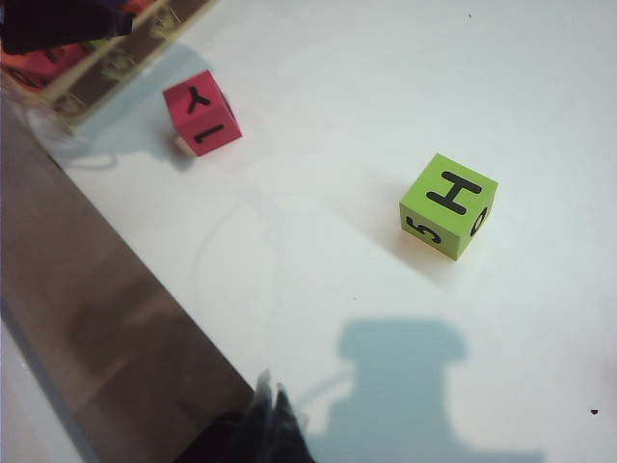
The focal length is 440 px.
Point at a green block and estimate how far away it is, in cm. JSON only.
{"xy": [446, 204], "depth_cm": 31.8}
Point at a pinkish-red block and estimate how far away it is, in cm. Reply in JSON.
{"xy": [200, 111], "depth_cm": 40.6}
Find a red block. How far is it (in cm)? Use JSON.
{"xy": [35, 69], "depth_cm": 48.0}
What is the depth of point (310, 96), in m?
0.452
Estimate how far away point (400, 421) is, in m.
0.311
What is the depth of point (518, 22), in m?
0.433
